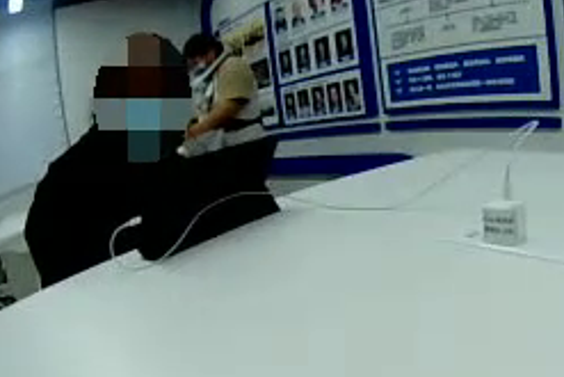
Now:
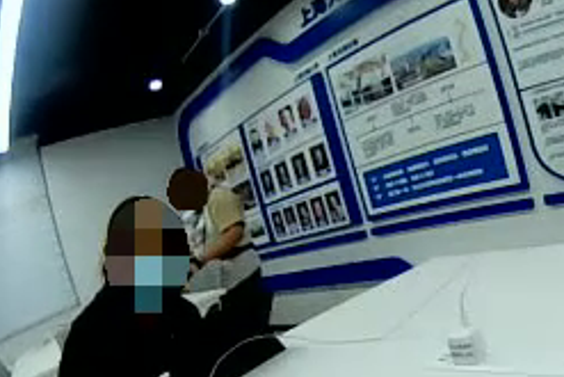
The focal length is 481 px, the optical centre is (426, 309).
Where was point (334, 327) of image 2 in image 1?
[339, 194]
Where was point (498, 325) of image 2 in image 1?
[541, 211]
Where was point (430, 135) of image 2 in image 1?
[465, 36]
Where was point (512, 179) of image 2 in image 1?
[543, 95]
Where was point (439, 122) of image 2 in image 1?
[477, 24]
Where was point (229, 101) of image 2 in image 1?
out of view
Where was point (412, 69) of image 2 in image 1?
out of view
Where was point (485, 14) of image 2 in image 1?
out of view
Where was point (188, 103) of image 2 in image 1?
out of view
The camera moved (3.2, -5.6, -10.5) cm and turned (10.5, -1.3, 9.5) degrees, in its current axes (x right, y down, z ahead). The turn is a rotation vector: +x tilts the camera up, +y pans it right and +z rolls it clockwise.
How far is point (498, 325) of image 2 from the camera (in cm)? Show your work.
In image 1: (541, 211)
Lens distortion: small
Corrected for the turn = (541, 211) rotated by (-10.5, 1.3, -9.5) degrees = (539, 282)
Parallax in y = 282 - 325 = -43 px
Pixels from centre = 282 - 309 = -27 px
Depth = (focal length * move down - pixels from centre * move ahead) / parallax = (481 * (-5.6) - (-27) * (-10.5)) / (-43) = (-2693.6 - 283.5) / (-43) = -2977.1 / (-43) = 69.2 cm
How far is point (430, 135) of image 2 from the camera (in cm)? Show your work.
In image 1: (465, 36)
Lens distortion: too large to triangulate
Depth: about 259.1 cm
